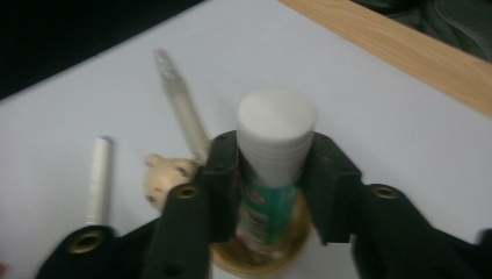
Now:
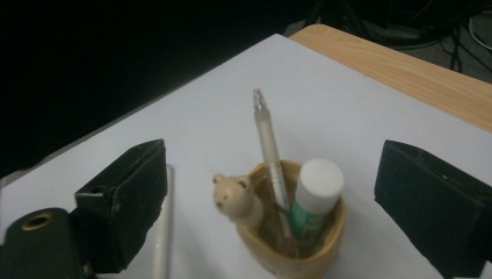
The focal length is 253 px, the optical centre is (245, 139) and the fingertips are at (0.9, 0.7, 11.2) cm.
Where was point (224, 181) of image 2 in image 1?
[161, 166]
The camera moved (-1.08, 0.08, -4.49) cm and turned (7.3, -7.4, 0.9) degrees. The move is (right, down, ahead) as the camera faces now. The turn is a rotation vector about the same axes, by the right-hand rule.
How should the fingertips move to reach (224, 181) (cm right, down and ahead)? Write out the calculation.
In image 1: (161, 166)
Lens distortion: small
Corrected for the turn = (161, 166) rotated by (-7.3, 7.4, -0.9) degrees = (195, 199)
Disparity in x = 195 - 224 = -29 px
Pixels from centre = 195 - 245 = -50 px
Depth = (focal length * move right - pixels from centre * move ahead) / disparity = (253 * (-1.08) - (-50) * (-4.49)) / (-29) = (-273.24 - 224.5) / (-29) = -497.74 / (-29) = 17.2 cm
Right of the camera = (x - centre x) * depth / focal length = (224 - 245) * 17.2 / 253 = -1.4 cm
Down from the camera = (y - centre y) * depth / focal length = (181 - 139) * 17.2 / 253 = 2.9 cm
Offset = (right, down, depth) - fingertips = (-1.4, 2.9, 17.2) - (0.9, 0.7, 11.2) = (-2.3, 2.2, 6.0) cm
Between the fingers? no
